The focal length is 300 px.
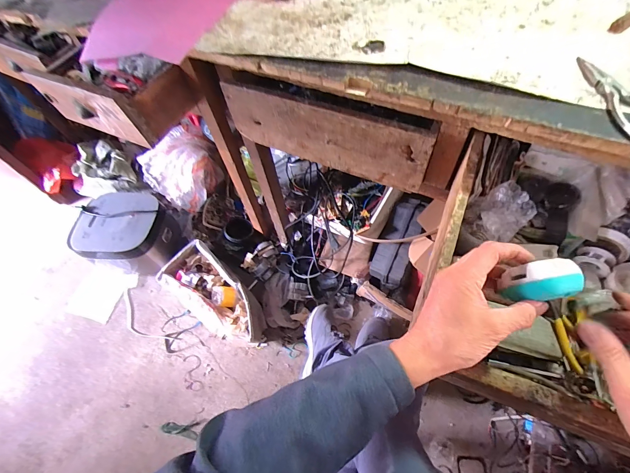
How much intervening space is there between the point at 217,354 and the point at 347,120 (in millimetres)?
880

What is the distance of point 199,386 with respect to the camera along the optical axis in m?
0.979

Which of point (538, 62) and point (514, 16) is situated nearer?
point (538, 62)

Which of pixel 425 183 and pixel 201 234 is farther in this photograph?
pixel 201 234

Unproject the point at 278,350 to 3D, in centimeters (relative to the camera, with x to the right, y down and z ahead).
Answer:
(-12.4, 39.3, 102.5)

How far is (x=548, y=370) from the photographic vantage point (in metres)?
0.387

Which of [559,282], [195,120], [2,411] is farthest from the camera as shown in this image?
[195,120]

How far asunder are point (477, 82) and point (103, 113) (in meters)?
0.705

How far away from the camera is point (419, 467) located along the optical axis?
0.368 m

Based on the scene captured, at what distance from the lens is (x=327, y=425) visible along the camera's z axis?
266 mm

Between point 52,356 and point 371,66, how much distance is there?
1.254m

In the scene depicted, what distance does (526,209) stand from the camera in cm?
40.8

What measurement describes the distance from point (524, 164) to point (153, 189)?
1176 millimetres

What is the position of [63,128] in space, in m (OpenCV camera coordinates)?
(-1.324, -0.568, 1.569)

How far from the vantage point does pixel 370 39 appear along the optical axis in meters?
0.445

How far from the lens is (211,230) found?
1184mm

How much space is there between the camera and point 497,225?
0.419 m

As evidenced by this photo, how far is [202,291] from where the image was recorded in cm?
98.1

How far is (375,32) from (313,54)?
104 mm

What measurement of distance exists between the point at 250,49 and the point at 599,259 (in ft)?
1.928

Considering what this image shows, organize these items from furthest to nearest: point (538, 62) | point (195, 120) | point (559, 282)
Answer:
point (195, 120) → point (538, 62) → point (559, 282)

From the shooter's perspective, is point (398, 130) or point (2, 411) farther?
point (2, 411)

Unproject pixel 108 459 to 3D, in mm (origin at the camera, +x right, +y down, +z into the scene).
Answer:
(-606, 657, 876)
